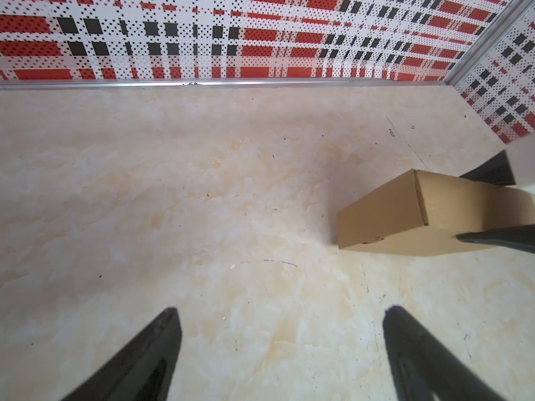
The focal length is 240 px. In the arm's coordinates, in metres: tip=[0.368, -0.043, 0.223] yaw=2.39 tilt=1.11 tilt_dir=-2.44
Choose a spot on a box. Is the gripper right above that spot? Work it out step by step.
Box: pixel (408, 218)
Spot straight below the gripper: (233, 355)
Offset right in the image ≈ 0.139 m
Offset up in the image ≈ 0.094 m
Image right, in the arm's axes = (cos(yaw), sin(yaw)) = (cos(2.39), sin(2.39)) = (-0.731, 0.683)
Image up, in the arm's axes = (-sin(yaw), cos(yaw)) = (-0.683, -0.731)
Move = offset right * image right + offset up * image up = 0.139 * (-0.731, 0.683) + 0.094 * (-0.683, -0.731) = (-0.166, 0.026) m
New position = tip + move = (0.368, -0.043) + (-0.166, 0.026) = (0.202, -0.017) m
Distance to move = sqrt((-0.166)^2 + 0.026^2) = 0.168 m
Lined up (within 0.02 m)? 0.168 >= 0.02, so no
